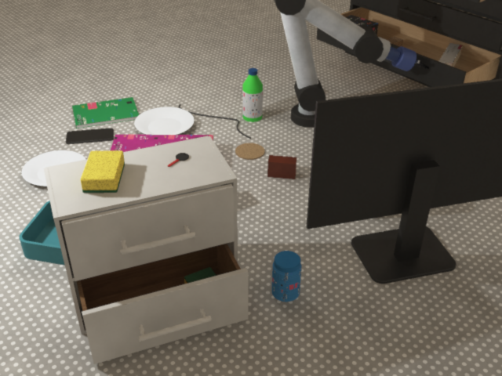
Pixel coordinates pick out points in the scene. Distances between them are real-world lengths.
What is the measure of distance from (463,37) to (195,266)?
126.5 centimetres

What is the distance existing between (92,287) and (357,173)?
0.632 meters

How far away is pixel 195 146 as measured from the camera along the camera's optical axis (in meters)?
1.296

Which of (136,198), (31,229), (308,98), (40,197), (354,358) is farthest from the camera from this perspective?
(308,98)

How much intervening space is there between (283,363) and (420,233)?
460mm

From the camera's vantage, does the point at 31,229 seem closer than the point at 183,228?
No

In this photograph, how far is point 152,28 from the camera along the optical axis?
2.687 metres

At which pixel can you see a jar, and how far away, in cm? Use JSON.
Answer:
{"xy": [286, 276], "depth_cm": 130.9}

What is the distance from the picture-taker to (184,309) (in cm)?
121.9

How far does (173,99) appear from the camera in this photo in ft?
7.049

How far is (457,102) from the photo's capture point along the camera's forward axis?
1.256 meters

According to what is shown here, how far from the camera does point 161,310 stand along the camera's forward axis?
1195mm

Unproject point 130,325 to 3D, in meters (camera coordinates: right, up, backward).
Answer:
(-0.237, -0.271, -1.187)

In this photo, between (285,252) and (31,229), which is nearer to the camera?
(285,252)

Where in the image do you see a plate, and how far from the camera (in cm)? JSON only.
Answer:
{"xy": [164, 121], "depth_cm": 201.4}

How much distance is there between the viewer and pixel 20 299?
1.364 meters

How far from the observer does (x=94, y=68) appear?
2.348m

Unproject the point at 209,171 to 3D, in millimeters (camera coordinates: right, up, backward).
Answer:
(-85, 34, -1222)

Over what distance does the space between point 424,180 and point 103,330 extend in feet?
2.447
